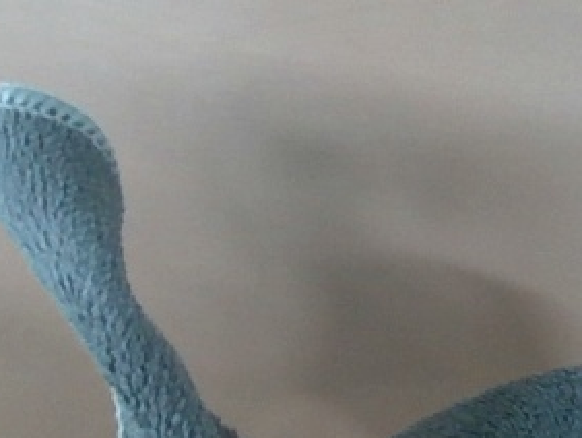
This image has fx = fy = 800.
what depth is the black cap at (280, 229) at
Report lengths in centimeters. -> Not in this picture
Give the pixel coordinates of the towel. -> (176, 424)
